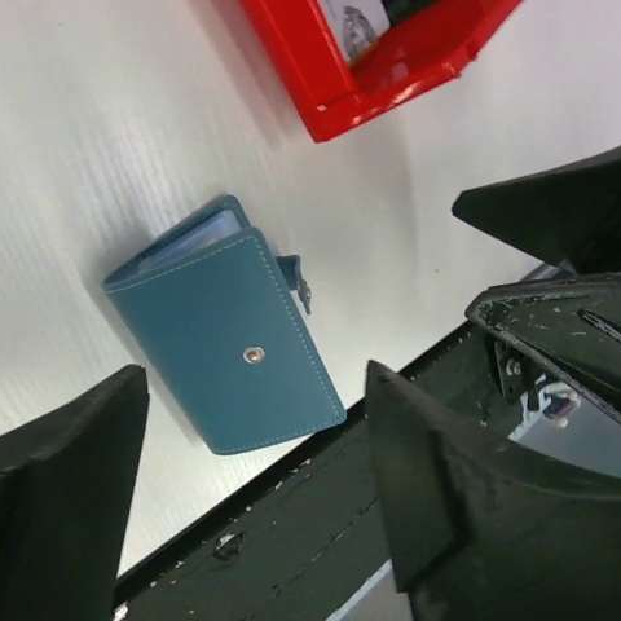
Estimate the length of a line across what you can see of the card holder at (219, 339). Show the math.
Physical size: about 11.5 cm
Edges: (169, 230), (307, 433)
Size in pixels = sqrt((307 - 169)^2 + (433 - 230)^2) = 245 px
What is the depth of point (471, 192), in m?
0.25
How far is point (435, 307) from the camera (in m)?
0.36
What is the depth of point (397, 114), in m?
0.31
